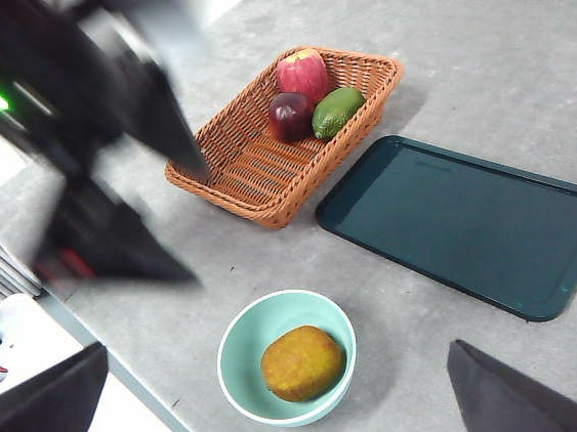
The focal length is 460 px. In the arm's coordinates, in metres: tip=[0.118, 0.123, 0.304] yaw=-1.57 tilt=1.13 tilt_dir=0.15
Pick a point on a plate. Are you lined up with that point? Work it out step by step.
Plate: at (465, 224)
Where the gripper would land if lowered straight down: below the picture
Offset right in the picture ≈ 0.116 m
Offset up in the picture ≈ 0.275 m
Picture right, in the arm's axes = (cos(yaw), sin(yaw)) = (cos(-1.57), sin(-1.57)) = (0.001, -1.000)
Picture up, in the arm's axes = (-sin(yaw), cos(yaw)) = (1.000, 0.001)
Move = offset right × picture right + offset up × picture up = 0.116 × (0.001, -1.000) + 0.275 × (1.000, 0.001) = (0.275, -0.116) m
Target = tip + move = (0.118, 0.123) + (0.275, -0.116) = (0.393, 0.007) m
Distance to move = √(0.275² + (-0.116)²) = 0.298 m
Lined up (within 0.02 m)? 0.298 ≥ 0.02, so no
